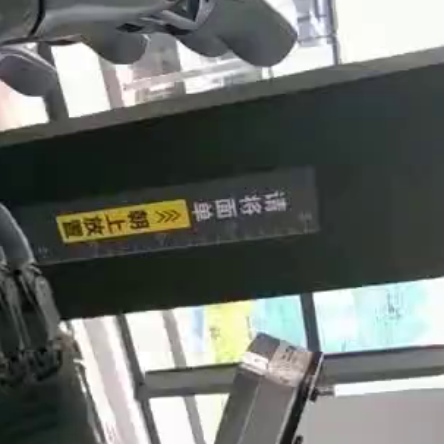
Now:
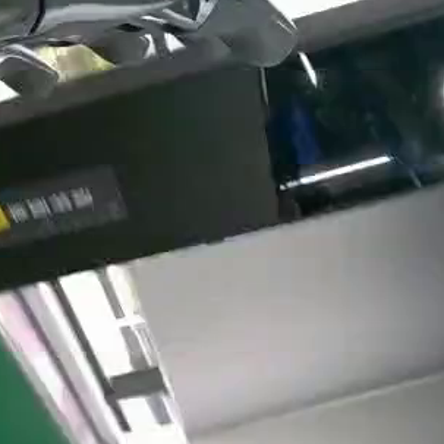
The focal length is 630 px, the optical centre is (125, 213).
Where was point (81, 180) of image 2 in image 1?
[275, 182]
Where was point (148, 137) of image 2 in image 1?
[362, 137]
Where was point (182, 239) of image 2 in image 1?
[376, 269]
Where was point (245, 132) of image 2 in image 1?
out of view
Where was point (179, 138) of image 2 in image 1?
[395, 143]
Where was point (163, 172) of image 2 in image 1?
[370, 182]
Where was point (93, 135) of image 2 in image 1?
[302, 128]
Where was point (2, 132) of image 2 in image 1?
[207, 115]
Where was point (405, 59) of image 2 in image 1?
out of view
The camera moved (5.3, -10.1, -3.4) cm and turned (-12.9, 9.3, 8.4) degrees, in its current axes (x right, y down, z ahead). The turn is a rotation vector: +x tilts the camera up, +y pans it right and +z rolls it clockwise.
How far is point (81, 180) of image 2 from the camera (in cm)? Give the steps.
In image 1: (275, 182)
Lens distortion: small
Corrected for the turn = (275, 182) rotated by (12.9, -9.3, -8.4) degrees = (157, 24)
Shift in y = 24 - 180 = -156 px
Pixels from centre = 24 - 213 = -189 px
Depth = (focal length · move down - pixels from centre · move ahead) / shift = (630 · (-10.1) - (-189) · (-3.4)) / (-156) = (-6363 - 642.6) / (-156) = -7005.6 / (-156) = 44.9 cm
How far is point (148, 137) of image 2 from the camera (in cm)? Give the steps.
In image 1: (362, 137)
Lens distortion: small
Corrected for the turn = (362, 137) rotated by (12.9, -9.3, -8.4) degrees = (237, -34)
Shift in y = -34 - 137 = -171 px
Pixels from centre = -34 - 213 = -247 px
Depth = (focal length · move down - pixels from centre · move ahead) / shift = (630 · (-10.1) - (-247) · (-3.4)) / (-171) = (-6363 - 839.8) / (-171) = -7202.8 / (-171) = 42.1 cm
